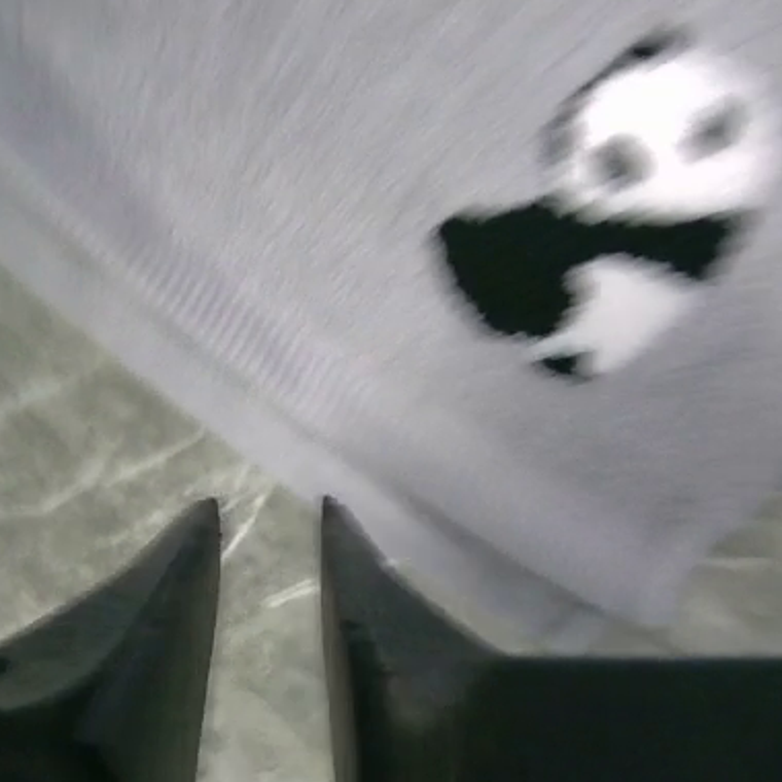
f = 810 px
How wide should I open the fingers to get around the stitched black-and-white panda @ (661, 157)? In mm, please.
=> ~47 millimeters
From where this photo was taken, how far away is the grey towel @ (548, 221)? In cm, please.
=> ~17.2 centimeters
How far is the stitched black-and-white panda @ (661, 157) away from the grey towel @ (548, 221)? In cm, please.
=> ~2.5 centimeters
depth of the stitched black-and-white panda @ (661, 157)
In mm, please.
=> ~163 millimeters
